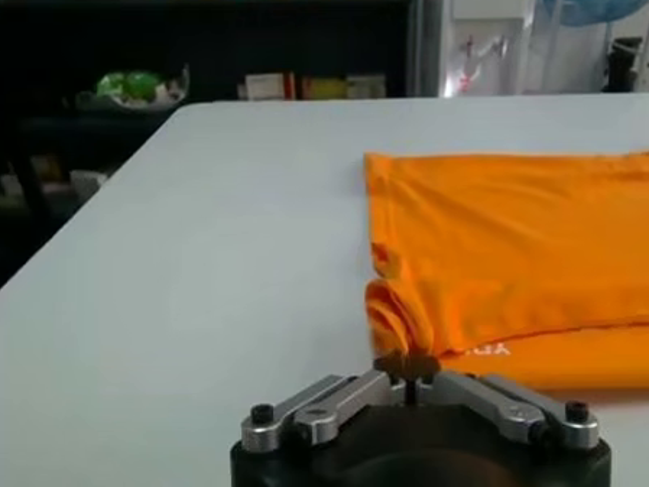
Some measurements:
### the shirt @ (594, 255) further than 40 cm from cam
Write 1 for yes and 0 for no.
0

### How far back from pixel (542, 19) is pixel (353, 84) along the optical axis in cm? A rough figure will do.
28 cm

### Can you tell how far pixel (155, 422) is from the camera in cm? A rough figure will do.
24 cm

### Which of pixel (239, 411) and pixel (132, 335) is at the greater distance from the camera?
pixel (132, 335)

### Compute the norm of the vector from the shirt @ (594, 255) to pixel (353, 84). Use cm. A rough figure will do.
161 cm

